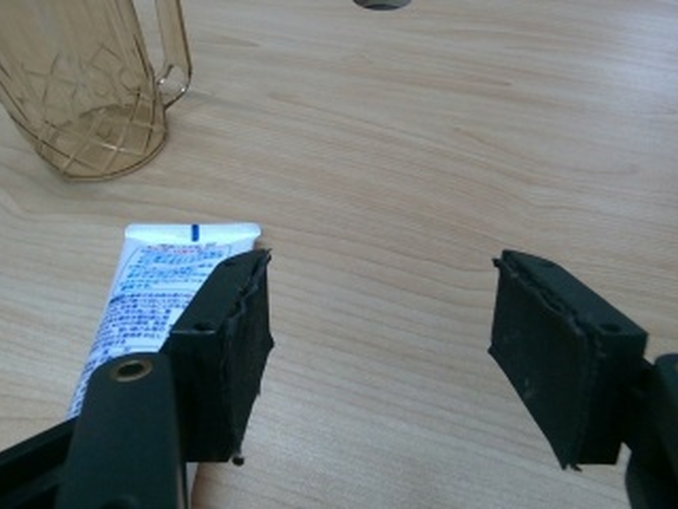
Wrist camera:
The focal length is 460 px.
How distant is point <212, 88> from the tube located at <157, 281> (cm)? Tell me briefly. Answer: Just about 16.7 cm.
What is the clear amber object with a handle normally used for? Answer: It is normally used for holding drinks.
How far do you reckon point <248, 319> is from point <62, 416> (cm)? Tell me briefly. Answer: approx 12.6 cm
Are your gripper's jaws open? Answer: Yes, they're apart.
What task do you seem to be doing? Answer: Possibly reaching to pick up something on the table.
